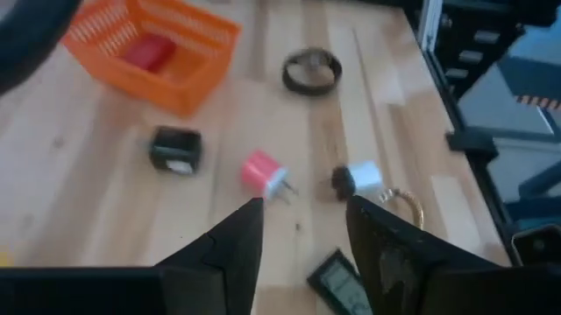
Operator: In the camera image, with column numbers increasing leftward, does the black block at <175, 150> have a larger or smaller column number than the gripper?
Robot: Larger
Operator: Were the photo reflected across its horizontal midline, where would the black block at <175, 150> end up, left or right?
Robot: Left
Operator: Making a two-panel strip of the white plug at <359, 178> and the pink plug at <262, 173> arranged as they are in the photo, which panel goes on the right, the white plug at <359, 178> or the pink plug at <262, 173>?
Robot: The white plug
Operator: Suppose the image were accidentally flipped horizontally. Would the white plug at <359, 178> then show up to the left or right of the pink plug at <262, 173>?
Robot: Left
